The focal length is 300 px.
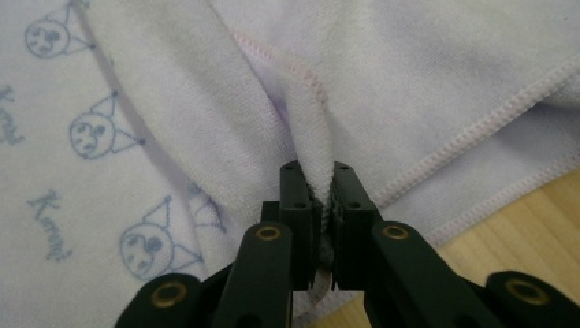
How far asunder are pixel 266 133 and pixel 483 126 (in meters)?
0.084

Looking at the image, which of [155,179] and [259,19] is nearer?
[155,179]

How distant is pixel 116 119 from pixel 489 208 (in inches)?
6.69

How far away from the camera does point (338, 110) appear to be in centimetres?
13.0

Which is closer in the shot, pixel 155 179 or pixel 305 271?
pixel 305 271

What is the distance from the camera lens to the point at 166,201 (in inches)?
4.97

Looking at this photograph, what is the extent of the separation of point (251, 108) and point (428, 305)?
0.091m

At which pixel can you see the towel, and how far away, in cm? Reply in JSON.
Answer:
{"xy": [311, 123], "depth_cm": 10.2}

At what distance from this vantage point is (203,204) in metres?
0.122

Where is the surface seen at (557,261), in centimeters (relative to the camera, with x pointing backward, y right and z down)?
(-13.1, 11.8, 4.3)

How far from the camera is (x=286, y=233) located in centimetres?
6.9

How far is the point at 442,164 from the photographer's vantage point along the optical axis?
0.383ft

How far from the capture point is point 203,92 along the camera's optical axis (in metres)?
0.123

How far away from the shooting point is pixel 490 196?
124 millimetres

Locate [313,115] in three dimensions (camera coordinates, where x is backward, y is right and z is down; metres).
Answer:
(-0.104, 0.009, -0.017)

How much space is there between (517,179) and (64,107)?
21.4cm

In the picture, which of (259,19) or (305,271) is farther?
(259,19)

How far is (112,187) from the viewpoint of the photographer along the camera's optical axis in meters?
0.132
